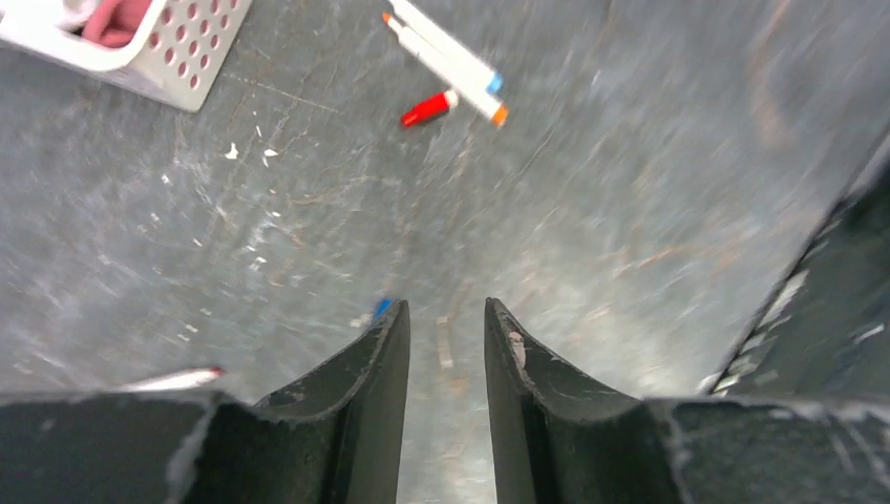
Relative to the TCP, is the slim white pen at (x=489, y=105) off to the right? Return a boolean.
True
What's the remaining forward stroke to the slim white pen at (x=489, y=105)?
193 mm.
